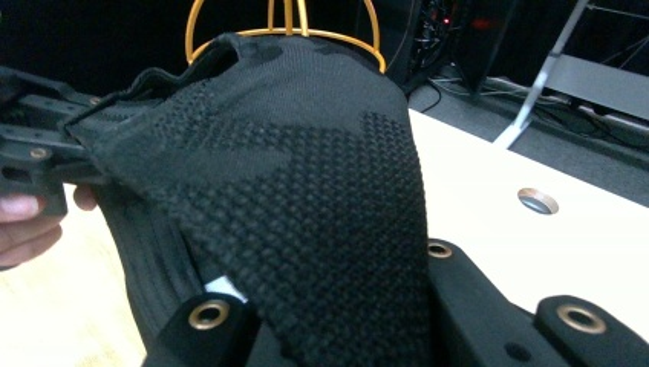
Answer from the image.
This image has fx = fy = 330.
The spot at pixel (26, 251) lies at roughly 0.2 meters from the camera.
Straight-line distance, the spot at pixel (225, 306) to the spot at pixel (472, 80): 1.9 meters.
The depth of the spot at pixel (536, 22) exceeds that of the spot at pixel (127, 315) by 1.4 meters.
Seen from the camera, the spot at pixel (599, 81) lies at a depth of 1.3 meters.
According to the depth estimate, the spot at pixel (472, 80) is 1.7 meters from the camera.
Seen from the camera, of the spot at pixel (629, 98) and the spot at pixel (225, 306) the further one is the spot at pixel (629, 98).
